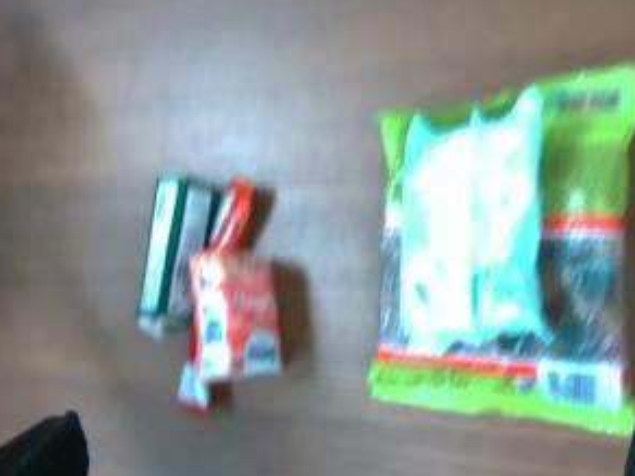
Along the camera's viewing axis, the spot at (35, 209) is 0.583m out.
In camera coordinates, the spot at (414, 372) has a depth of 0.388m.
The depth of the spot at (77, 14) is 0.589m.
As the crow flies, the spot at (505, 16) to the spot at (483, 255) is 0.152m.
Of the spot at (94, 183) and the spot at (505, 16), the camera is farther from the spot at (94, 183).
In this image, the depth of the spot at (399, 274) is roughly 0.400m.
